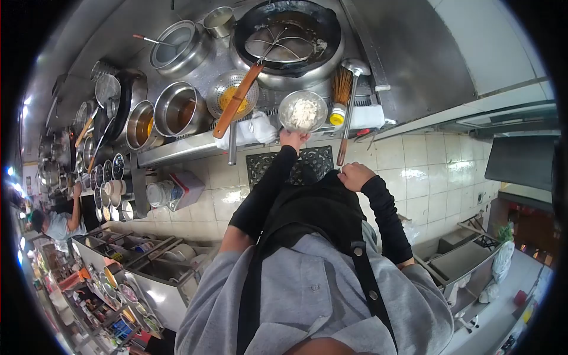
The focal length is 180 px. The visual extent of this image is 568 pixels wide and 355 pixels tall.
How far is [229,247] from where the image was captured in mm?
358

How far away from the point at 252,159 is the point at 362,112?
1.087m

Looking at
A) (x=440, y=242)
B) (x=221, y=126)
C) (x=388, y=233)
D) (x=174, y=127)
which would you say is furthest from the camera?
(x=440, y=242)

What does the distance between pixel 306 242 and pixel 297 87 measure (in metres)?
0.695

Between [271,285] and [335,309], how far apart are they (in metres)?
0.090

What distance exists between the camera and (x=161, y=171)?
5.408 feet

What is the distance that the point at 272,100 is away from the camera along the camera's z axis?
0.767 meters

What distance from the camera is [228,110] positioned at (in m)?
0.536

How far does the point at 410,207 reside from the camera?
1497mm

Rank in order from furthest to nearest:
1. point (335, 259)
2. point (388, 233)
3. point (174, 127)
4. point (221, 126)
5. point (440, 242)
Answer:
1. point (440, 242)
2. point (174, 127)
3. point (221, 126)
4. point (388, 233)
5. point (335, 259)

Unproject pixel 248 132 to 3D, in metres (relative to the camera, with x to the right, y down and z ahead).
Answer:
(-0.169, -0.208, 0.727)

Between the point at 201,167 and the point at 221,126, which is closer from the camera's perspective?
the point at 221,126

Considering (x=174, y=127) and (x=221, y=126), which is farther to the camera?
(x=174, y=127)

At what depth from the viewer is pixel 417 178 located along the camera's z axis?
1472 millimetres

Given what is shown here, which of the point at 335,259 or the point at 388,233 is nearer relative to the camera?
the point at 335,259

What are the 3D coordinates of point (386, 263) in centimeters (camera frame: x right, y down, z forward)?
(15.4, 12.8, 23.7)

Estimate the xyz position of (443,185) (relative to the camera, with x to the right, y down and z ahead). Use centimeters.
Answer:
(170.6, 3.5, 145.9)

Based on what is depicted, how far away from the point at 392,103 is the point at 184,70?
109.6 cm

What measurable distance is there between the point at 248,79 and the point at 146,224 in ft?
7.624

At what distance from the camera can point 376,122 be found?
0.691 metres

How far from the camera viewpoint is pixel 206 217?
5.544 ft

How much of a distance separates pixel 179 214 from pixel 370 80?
2.050m

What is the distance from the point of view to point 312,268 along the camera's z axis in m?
0.224
